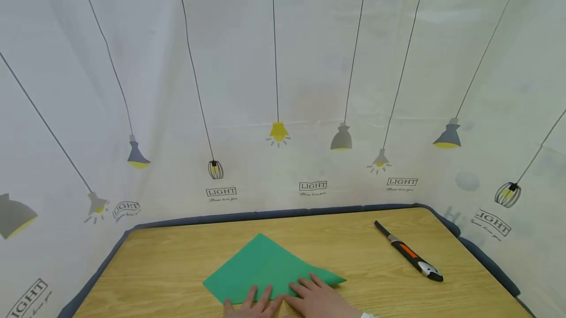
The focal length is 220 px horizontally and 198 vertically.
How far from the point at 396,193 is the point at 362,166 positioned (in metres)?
0.175

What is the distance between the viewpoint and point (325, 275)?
1.757 feet

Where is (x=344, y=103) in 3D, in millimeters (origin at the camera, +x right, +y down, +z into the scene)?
(166, -166, 590)

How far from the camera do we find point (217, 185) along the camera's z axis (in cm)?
68.6

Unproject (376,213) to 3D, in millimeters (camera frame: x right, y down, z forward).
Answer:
(324, 209, 764)

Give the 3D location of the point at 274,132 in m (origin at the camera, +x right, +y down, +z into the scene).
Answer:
(-0.022, -0.083, 0.609)

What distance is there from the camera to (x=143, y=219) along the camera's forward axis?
2.257 feet

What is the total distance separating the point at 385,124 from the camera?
621 millimetres

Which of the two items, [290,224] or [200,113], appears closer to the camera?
[200,113]

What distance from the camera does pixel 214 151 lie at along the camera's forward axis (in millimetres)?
625

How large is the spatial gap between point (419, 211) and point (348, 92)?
52.1 cm

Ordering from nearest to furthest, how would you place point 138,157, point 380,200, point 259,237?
point 138,157, point 259,237, point 380,200

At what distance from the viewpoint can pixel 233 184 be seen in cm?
69.1

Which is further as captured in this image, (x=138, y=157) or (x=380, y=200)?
(x=380, y=200)

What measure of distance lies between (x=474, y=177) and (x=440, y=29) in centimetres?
42.8

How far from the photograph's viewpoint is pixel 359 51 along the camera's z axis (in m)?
0.521

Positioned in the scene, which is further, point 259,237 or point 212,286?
point 259,237

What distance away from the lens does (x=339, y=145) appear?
25.91 inches

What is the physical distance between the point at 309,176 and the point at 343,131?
0.187m

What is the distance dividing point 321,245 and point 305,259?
0.213 feet

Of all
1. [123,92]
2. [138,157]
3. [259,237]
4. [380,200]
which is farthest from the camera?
[380,200]

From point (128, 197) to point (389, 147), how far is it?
78.4 cm

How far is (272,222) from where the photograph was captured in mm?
728
